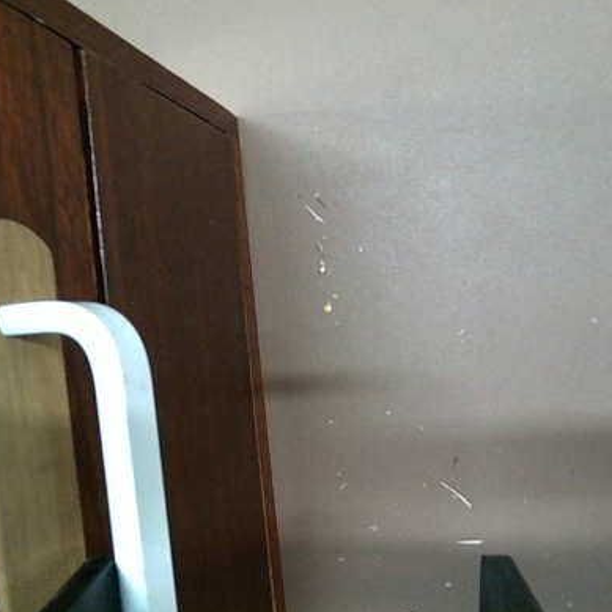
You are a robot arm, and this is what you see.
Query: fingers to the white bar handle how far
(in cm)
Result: About 8.1cm.
